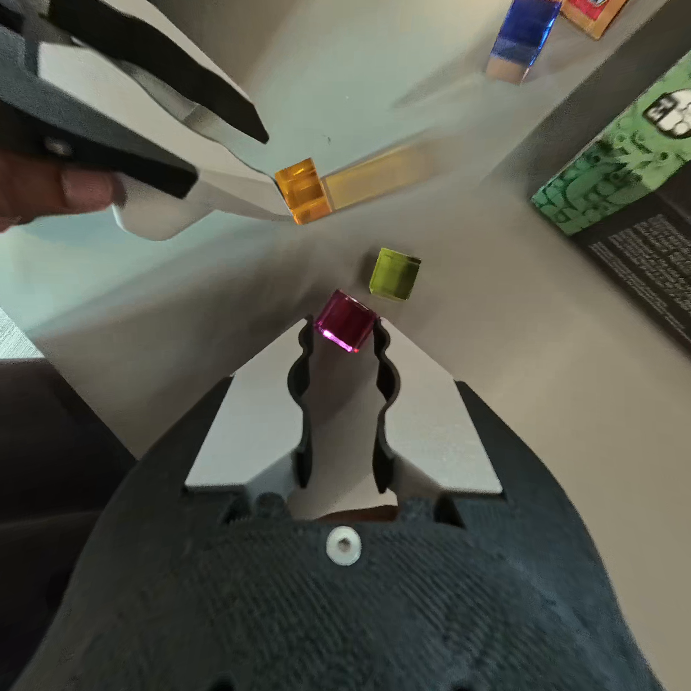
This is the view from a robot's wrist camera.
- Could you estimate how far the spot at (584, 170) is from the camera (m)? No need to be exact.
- 0.14 metres
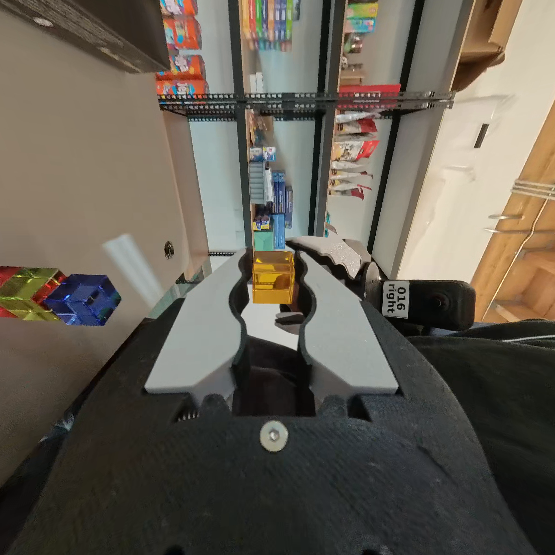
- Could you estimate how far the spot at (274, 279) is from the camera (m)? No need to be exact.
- 0.14 metres
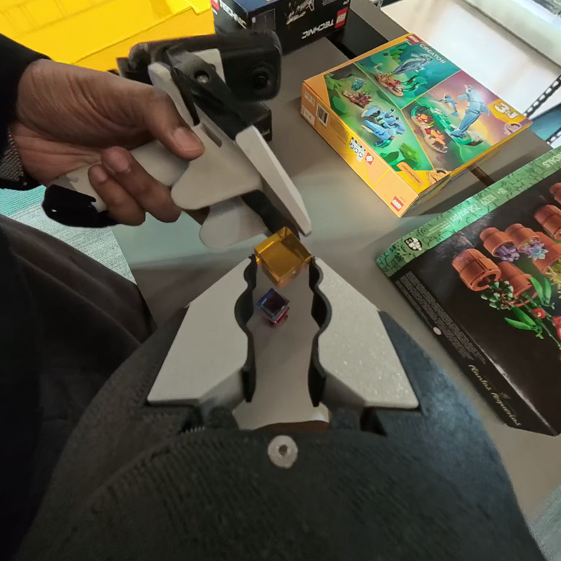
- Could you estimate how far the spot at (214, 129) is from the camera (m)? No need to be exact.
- 0.14 metres
